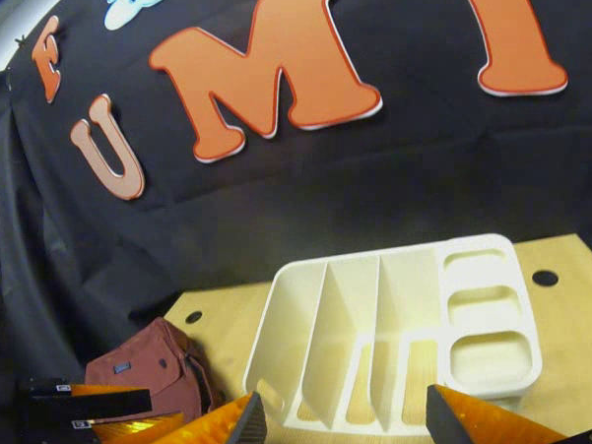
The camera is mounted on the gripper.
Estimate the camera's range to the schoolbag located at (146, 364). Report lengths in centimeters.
Somewhere near 51.3 cm.

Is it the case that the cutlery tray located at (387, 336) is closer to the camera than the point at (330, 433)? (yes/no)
No.

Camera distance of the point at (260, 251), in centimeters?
It's roughly 71.5 cm from the lens.

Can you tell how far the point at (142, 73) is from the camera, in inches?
20.1 in from the camera.

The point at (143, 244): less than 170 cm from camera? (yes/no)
Yes.

